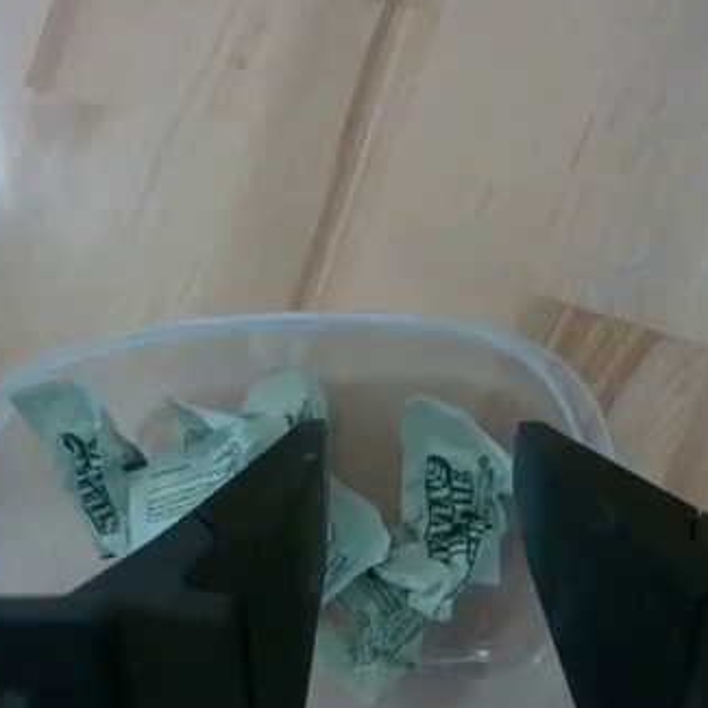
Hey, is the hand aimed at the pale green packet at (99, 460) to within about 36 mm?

no

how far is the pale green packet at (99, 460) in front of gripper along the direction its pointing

It's 52 mm.

